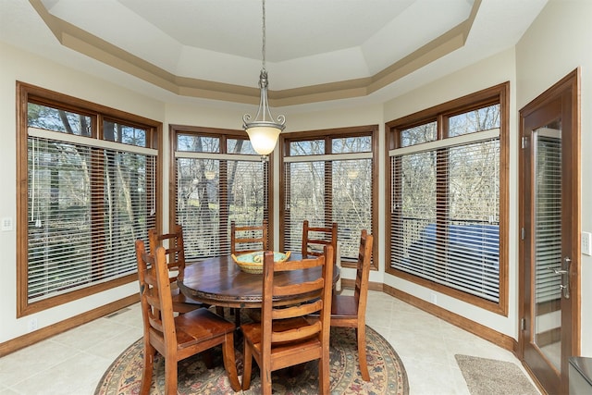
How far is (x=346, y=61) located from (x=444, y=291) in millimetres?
3123

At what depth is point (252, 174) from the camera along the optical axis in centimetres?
463

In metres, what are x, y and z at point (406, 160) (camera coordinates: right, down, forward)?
(1.51, -0.50, 3.84)

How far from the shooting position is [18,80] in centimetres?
257

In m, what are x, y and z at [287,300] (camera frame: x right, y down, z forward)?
(-0.06, 0.68, 1.87)

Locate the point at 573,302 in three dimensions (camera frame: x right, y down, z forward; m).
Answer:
(1.67, 0.64, 1.69)

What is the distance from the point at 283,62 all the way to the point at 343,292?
3410mm

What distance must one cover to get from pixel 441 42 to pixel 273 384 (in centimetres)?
347

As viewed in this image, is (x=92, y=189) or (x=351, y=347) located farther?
(x=92, y=189)

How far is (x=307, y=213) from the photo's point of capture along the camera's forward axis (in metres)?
4.61

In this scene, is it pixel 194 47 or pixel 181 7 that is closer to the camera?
pixel 181 7

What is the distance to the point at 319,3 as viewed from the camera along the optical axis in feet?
9.15

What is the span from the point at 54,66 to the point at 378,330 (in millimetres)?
4310

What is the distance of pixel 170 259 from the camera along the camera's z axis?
4.15 metres

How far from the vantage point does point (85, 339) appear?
2.77m

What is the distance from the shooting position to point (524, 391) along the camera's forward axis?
205 centimetres

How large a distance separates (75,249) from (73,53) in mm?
2038

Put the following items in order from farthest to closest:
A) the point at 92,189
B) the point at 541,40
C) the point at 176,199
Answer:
the point at 176,199, the point at 92,189, the point at 541,40

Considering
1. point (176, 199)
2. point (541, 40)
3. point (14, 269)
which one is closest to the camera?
point (541, 40)

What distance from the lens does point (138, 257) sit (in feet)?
6.31

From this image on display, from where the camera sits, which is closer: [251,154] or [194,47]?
[194,47]

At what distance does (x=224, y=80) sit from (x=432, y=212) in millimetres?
3308

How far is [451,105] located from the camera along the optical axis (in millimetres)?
3156
